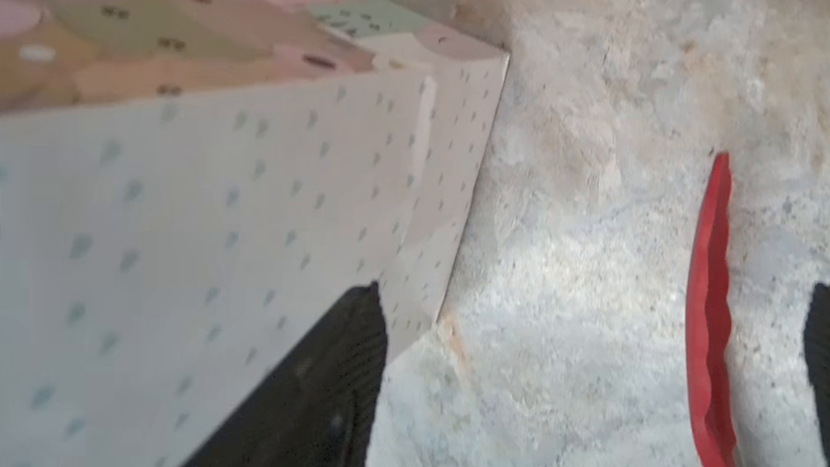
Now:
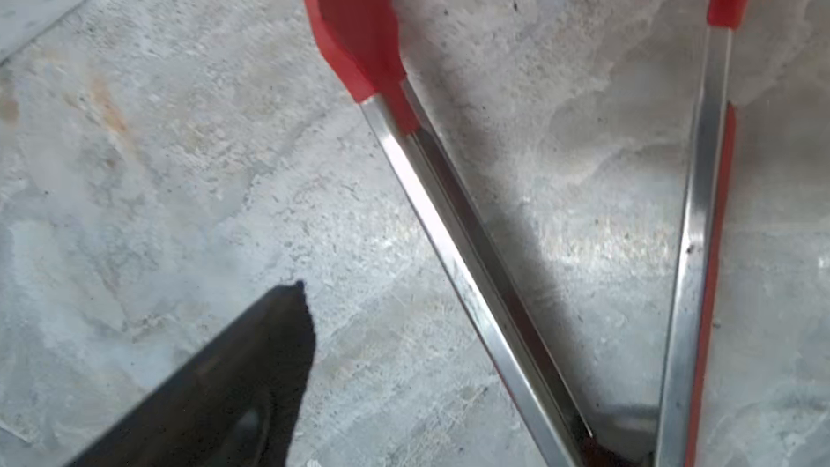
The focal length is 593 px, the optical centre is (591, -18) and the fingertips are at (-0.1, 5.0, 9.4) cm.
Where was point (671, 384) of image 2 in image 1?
out of view
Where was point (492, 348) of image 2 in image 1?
out of view
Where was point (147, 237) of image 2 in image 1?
[466, 451]
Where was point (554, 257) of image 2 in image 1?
out of view
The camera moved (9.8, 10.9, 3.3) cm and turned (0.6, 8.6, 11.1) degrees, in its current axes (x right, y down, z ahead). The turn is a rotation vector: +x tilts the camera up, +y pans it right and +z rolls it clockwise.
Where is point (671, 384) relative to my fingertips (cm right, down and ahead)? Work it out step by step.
Match in image 1: out of view, so can't triangulate
Depth by eye ≈ 15.7 cm
Right of the camera ≈ 2.2 cm
Down from the camera ≈ 9.9 cm
From the fingertips = (right, down, depth) - fingertips = (2.2, 9.9, 15.7) - (-0.1, 5.0, 9.4) = (2.3, 4.9, 6.3) cm
Would closing now pinch that exact spot? no
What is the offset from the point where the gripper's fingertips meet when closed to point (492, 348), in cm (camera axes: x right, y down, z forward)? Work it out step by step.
Match in image 1: out of view, so can't triangulate
Depth by eye ≈ 16.2 cm
Right of the camera ≈ -2.6 cm
Down from the camera ≈ 9.3 cm
From the fingertips = (right, down, depth) - fingertips = (-2.6, 9.3, 16.2) - (-0.1, 5.0, 9.4) = (-2.5, 4.3, 6.8) cm
Would closing now pinch that exact spot? no
